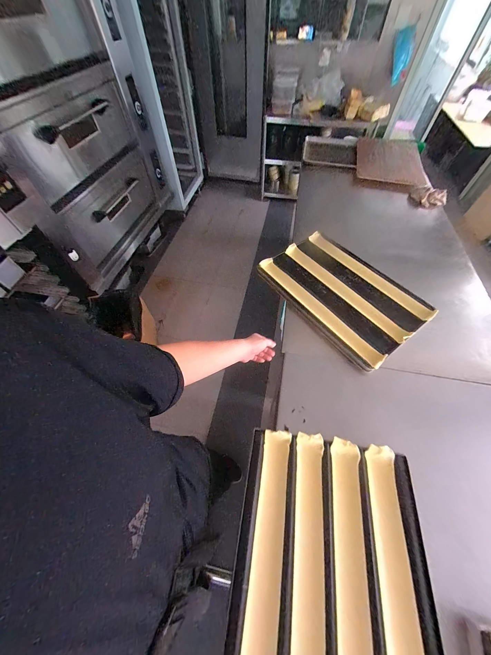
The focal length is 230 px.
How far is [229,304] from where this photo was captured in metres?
2.099

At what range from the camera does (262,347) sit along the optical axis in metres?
0.681

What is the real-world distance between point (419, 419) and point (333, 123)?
8.576ft

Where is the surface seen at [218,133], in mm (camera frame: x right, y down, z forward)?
(-262, -1854, 2182)

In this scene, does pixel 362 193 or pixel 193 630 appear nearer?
pixel 193 630

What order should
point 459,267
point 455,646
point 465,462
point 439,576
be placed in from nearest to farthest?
point 455,646 → point 439,576 → point 465,462 → point 459,267

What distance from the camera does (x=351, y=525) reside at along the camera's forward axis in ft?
2.099

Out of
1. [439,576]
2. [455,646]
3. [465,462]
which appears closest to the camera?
[455,646]

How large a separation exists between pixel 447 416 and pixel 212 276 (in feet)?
5.872

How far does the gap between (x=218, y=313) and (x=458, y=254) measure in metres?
1.593

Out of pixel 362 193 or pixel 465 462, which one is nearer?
pixel 465 462

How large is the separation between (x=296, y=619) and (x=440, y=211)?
1.818m

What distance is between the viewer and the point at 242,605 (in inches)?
20.07

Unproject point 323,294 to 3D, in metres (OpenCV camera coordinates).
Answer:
(0.320, -0.136, 0.934)

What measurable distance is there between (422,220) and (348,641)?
1678mm

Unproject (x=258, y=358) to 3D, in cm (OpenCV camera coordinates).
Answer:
(4.4, 10.3, 77.1)

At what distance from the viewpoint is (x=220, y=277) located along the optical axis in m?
2.051

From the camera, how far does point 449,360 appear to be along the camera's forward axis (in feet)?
2.799

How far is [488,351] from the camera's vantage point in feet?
2.772

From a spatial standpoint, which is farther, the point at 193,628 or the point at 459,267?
the point at 459,267

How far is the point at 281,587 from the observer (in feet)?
1.738

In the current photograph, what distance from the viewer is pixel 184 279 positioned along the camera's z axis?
1.987m

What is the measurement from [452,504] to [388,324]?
0.529 metres
